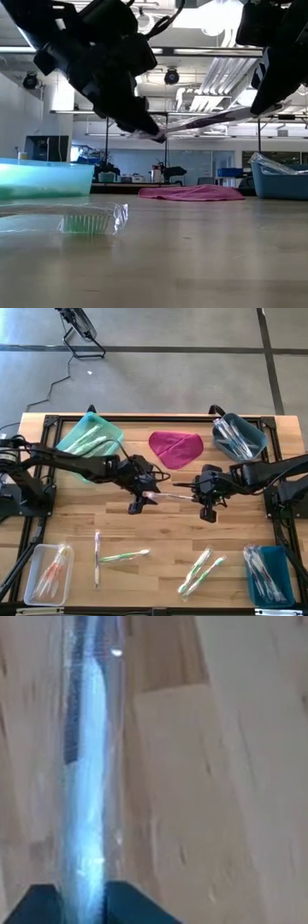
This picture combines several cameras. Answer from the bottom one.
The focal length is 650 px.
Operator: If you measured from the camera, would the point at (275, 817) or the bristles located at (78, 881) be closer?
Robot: the bristles located at (78, 881)
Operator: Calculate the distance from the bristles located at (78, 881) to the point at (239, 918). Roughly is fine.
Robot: ~0.14 m
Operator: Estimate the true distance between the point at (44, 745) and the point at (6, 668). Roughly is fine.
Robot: ~0.04 m
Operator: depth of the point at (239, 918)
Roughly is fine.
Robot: ~0.23 m
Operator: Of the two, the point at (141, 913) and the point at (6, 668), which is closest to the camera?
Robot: the point at (141, 913)
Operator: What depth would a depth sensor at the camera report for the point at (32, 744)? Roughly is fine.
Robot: ~0.24 m
